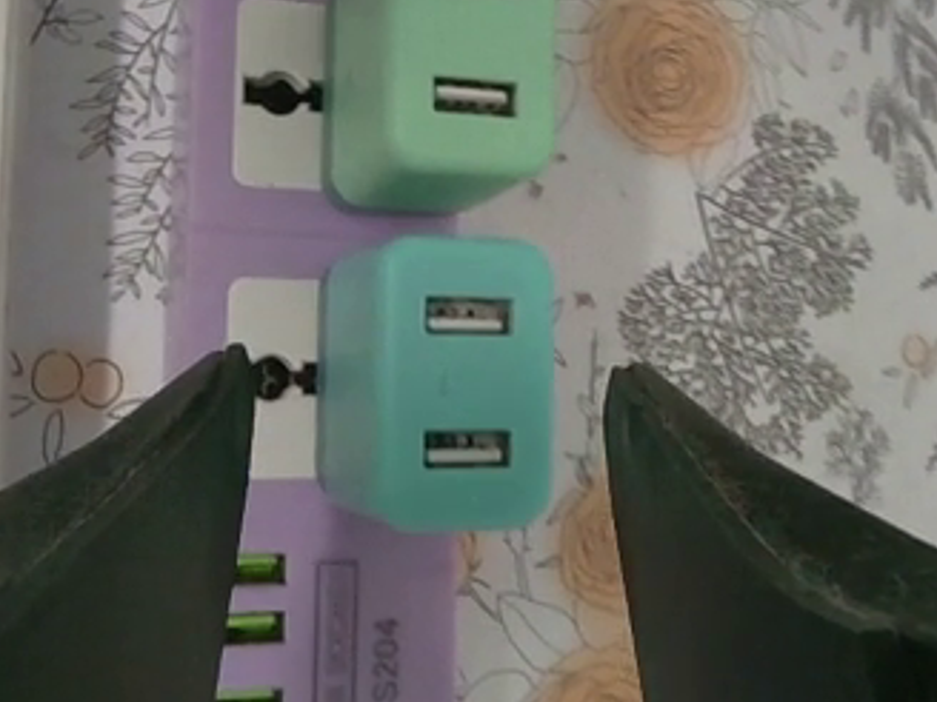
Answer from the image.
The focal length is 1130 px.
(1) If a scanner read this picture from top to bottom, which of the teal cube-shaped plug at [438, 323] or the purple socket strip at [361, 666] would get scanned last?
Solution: the purple socket strip
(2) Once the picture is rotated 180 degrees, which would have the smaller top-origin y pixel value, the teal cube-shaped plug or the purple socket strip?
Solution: the purple socket strip
